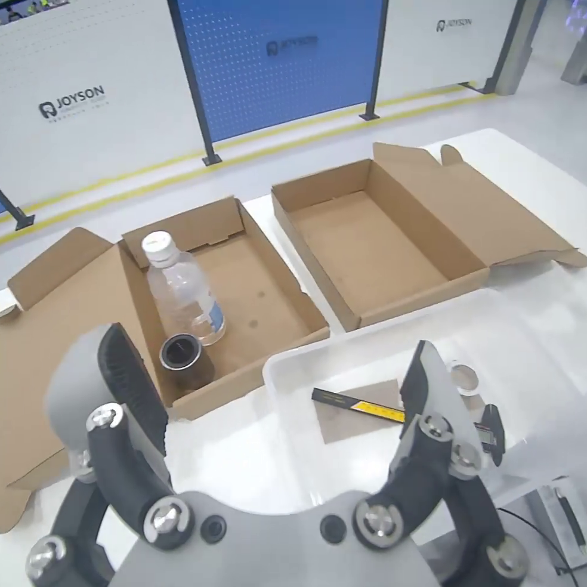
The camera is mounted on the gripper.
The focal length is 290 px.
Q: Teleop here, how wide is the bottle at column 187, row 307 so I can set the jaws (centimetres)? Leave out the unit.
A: 6.3
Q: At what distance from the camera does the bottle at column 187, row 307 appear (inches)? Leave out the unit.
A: 13.4
